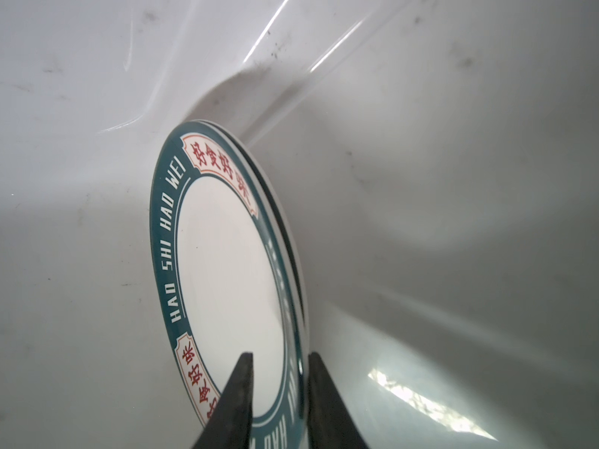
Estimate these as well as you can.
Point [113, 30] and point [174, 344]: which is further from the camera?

point [174, 344]

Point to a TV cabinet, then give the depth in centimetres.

I can't answer that: there isn't a TV cabinet in the photo.

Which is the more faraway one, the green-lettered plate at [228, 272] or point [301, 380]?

the green-lettered plate at [228, 272]

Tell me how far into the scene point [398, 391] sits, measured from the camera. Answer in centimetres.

10 cm

